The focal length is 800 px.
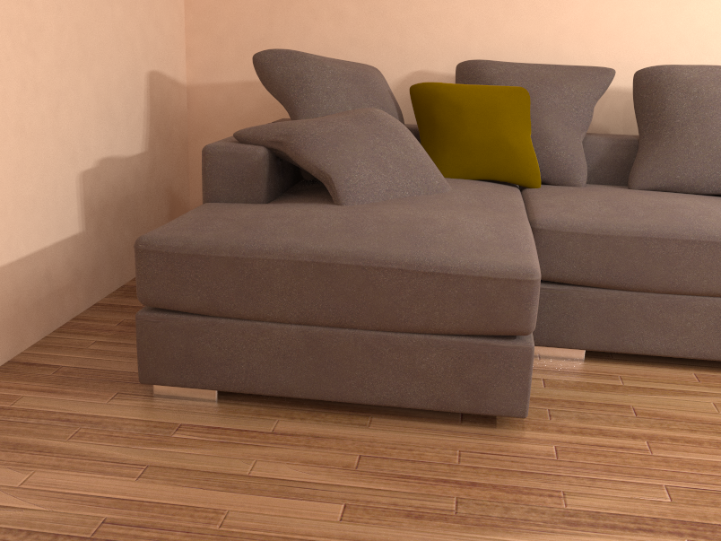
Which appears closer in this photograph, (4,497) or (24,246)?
(4,497)

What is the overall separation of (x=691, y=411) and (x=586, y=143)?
156 centimetres

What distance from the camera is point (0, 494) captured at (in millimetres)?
2064

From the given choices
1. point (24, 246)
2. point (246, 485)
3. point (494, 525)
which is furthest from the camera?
point (24, 246)

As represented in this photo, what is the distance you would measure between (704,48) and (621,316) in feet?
6.00

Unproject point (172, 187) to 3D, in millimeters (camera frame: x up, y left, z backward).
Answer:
(455, 1024, -4358)

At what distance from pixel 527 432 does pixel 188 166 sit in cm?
281

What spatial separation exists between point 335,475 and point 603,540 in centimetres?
72

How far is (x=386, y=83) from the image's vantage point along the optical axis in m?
3.92

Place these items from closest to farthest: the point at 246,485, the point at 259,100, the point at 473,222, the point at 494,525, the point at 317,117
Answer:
1. the point at 494,525
2. the point at 246,485
3. the point at 473,222
4. the point at 317,117
5. the point at 259,100

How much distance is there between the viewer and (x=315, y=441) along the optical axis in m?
2.38

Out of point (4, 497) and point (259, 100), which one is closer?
point (4, 497)

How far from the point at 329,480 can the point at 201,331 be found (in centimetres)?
67

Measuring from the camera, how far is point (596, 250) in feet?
9.54

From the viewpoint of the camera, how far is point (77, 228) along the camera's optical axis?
11.0ft

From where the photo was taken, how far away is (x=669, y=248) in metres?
2.87

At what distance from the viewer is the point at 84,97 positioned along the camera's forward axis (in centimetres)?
333

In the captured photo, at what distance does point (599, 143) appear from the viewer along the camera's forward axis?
3770 mm

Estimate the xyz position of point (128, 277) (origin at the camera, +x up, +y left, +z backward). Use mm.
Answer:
(-35, 1125, -3879)

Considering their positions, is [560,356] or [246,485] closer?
[246,485]

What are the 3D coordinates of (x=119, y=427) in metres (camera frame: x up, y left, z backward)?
(-0.48, 0.73, -2.44)

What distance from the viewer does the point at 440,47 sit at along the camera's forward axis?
4204mm

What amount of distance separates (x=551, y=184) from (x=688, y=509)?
190 centimetres
